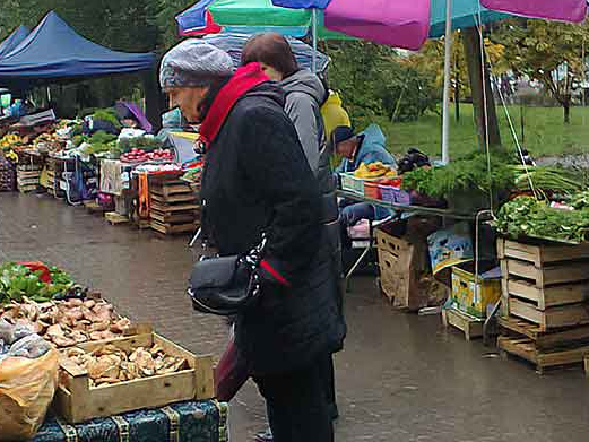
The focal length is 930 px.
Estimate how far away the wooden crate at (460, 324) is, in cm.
649.6
